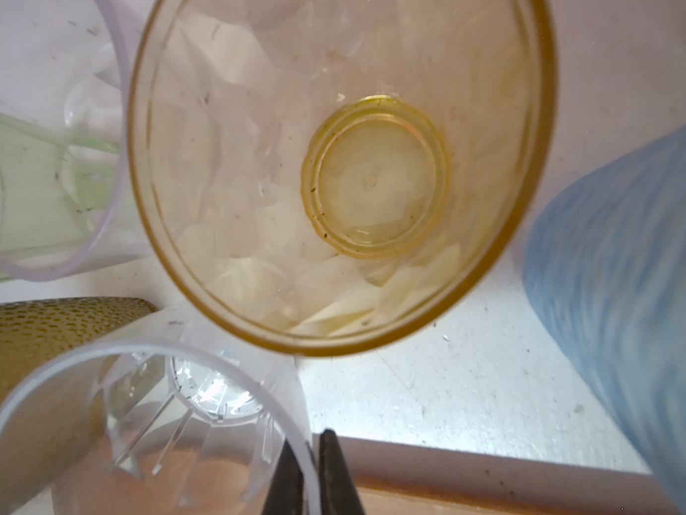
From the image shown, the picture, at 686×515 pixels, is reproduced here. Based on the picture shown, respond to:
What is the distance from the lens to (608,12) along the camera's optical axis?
0.12 meters

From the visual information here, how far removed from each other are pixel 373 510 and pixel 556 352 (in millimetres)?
104

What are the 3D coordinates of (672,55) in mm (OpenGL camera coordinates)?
(106, 61, -122)

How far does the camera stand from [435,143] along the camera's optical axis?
0.448 ft

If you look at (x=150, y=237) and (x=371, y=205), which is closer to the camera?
(x=150, y=237)

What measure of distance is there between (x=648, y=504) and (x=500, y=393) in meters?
0.06

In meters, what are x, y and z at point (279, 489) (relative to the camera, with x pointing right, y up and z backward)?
(-0.014, -0.047, -0.070)

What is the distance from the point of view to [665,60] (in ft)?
0.40

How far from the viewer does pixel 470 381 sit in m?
0.15

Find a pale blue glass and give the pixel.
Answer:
(683, 298)

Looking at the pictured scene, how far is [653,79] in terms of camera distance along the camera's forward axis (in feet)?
0.41

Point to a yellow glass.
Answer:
(339, 159)

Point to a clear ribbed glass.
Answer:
(137, 453)

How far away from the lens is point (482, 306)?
0.14 m

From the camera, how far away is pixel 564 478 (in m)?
0.14

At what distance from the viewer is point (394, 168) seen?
0.14 meters

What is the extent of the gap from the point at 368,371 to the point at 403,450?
0.04 meters

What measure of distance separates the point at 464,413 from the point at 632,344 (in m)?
0.11

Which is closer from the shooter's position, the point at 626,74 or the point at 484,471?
the point at 626,74

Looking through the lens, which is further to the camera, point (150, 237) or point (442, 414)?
point (442, 414)
